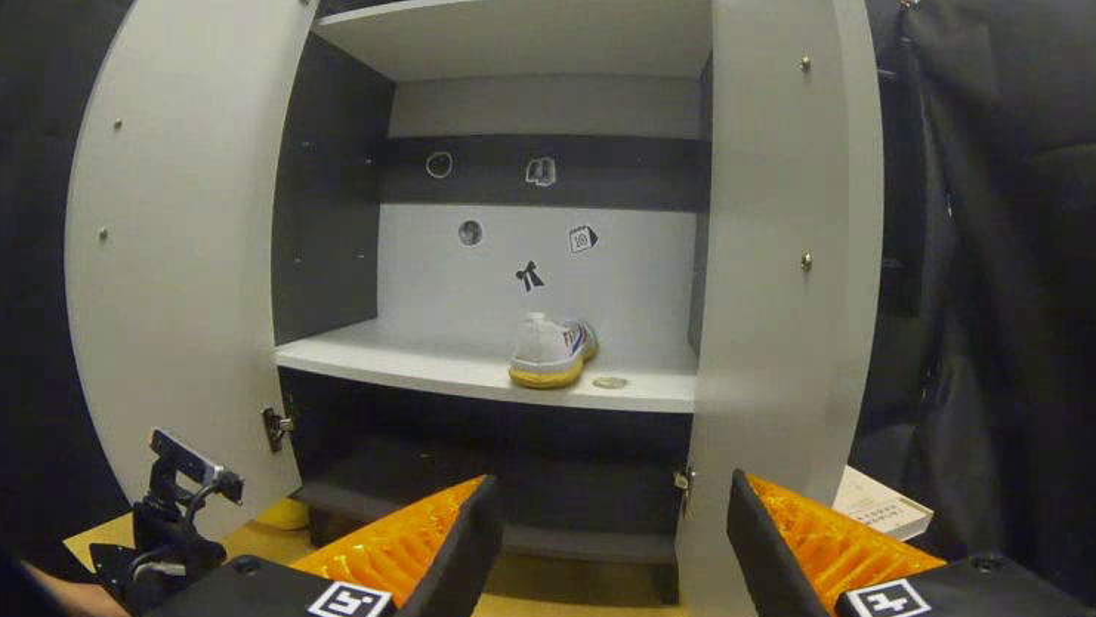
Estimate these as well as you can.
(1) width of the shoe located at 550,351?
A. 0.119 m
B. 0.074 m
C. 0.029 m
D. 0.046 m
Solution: B
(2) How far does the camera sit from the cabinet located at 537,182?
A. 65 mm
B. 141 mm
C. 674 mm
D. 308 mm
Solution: C
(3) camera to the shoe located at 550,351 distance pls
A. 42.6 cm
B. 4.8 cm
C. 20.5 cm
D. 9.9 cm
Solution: A
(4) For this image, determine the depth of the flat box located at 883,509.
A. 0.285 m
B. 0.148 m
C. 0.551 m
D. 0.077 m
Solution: C
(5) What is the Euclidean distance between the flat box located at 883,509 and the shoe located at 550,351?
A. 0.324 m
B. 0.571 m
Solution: B
